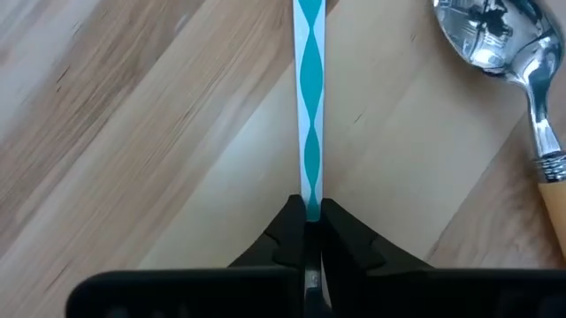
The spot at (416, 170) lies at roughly 0.104 m from the camera.
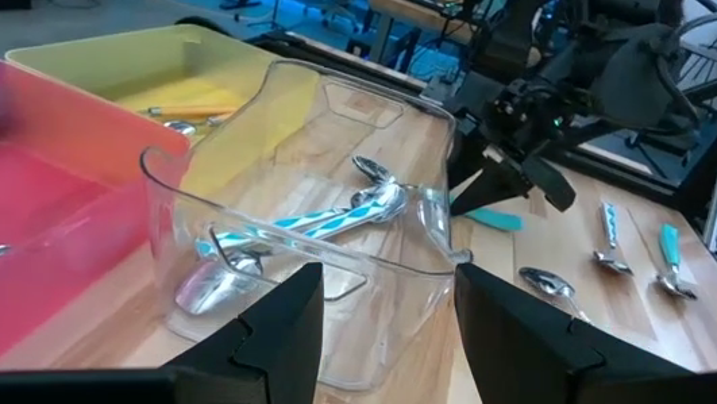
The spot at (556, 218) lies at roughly 0.525 m from the camera.
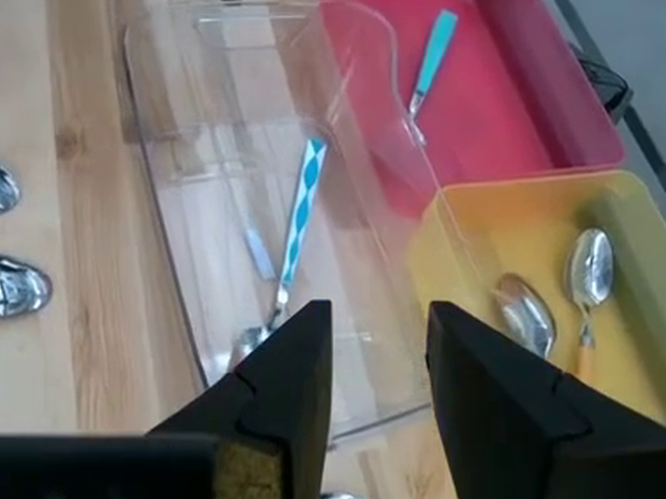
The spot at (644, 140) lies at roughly 1.960 m from the camera.
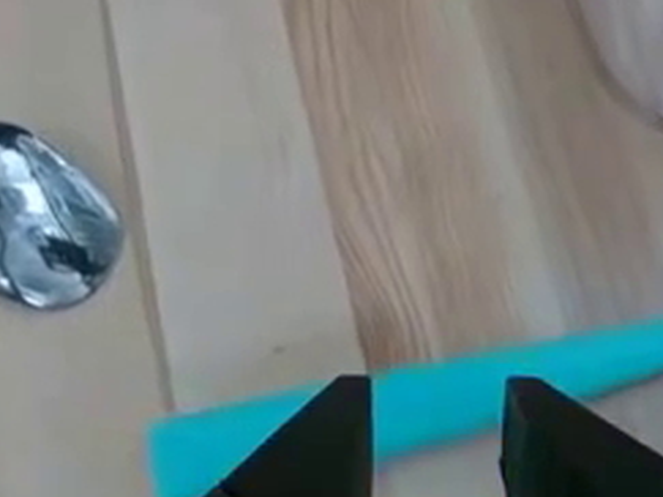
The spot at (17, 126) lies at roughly 0.220 m from the camera.
